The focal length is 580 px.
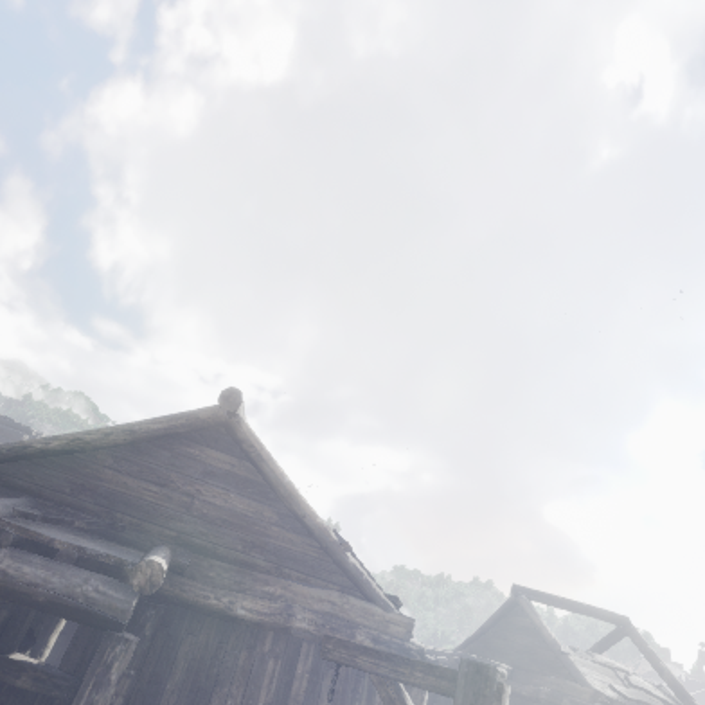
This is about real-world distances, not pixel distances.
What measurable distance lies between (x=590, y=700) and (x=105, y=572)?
48.1 ft

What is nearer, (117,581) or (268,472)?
(117,581)

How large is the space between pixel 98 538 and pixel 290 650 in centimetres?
360

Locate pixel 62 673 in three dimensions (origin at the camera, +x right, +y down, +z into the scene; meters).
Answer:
(-4.24, 4.76, 8.47)

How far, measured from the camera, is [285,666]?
9319 millimetres

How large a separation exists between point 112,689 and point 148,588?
1.16 m

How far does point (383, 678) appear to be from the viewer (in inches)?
177

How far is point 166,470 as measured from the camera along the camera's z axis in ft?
33.3

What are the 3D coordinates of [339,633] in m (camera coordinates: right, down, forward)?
(-0.21, 4.85, 9.65)

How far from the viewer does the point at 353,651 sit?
4.69 m

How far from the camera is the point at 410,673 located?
4396 millimetres

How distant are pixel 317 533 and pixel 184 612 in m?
2.50

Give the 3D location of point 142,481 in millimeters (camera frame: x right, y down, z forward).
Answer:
(-3586, 2279, 10004)

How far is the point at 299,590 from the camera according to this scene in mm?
9894

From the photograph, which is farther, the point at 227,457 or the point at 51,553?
the point at 227,457

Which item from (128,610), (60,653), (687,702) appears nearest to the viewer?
(128,610)

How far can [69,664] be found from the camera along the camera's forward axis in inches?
337

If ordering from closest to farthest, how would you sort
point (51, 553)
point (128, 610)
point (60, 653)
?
point (128, 610)
point (51, 553)
point (60, 653)

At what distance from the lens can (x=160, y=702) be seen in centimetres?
871

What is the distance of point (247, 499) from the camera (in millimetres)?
10284

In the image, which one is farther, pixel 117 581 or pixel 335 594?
pixel 335 594

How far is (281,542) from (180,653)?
7.55ft

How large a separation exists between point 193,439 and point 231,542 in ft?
6.31
